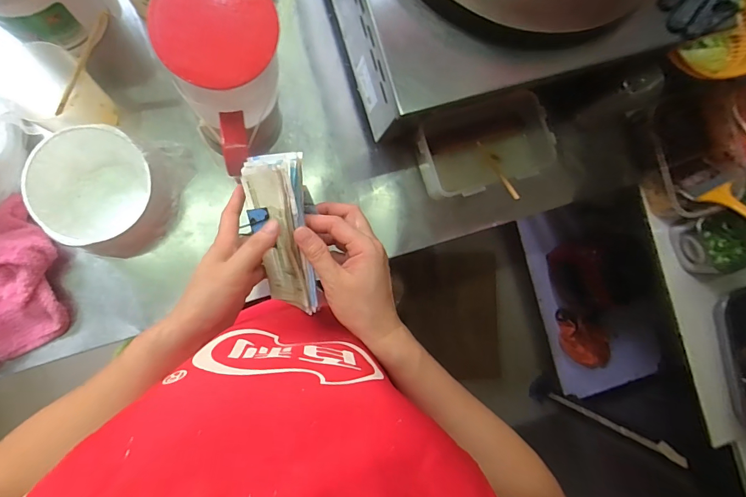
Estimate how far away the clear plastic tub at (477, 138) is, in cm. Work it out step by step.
Edges: (415, 143), (555, 143)
True span ≈ 21.5 cm
Span in the image = 555 - 415 = 140 px
Focal length ≈ 390 px
Distance from the camera = focal length · true span / span in the image = 390 · 21.5 / 140 = 59.9 cm
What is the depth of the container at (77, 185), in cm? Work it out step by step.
Edges: (20, 185), (151, 185)
True span ≈ 17.8 cm
Span in the image = 151 - 20 = 131 px
Distance from the camera = focal length · true span / span in the image = 390 · 17.8 / 131 = 53.0 cm
